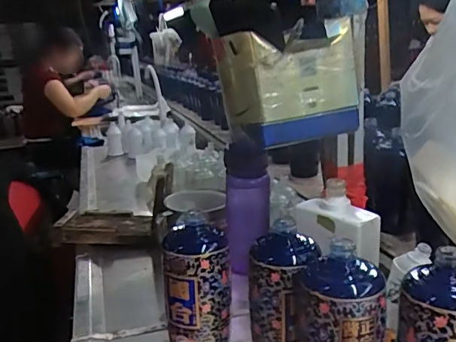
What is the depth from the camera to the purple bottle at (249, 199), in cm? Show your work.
Edge pixels: (241, 140), (245, 274)
Physical size across the view: about 22.4 cm
Apparent size = sqrt((245 - 241)^2 + (274 - 140)^2) = 134 px
Focal length: about 480 px
Depth = focal length * physical size / apparent size = 480 * 22.4 / 134 = 80.2 cm
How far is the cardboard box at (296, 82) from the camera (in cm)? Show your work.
Edge pixels: (221, 92), (356, 73)
Physical size across the view: about 17.7 cm
Apparent size = sqrt((356 - 221)^2 + (92 - 73)^2) = 136 px
Depth = focal length * physical size / apparent size = 480 * 17.7 / 136 = 62.5 cm
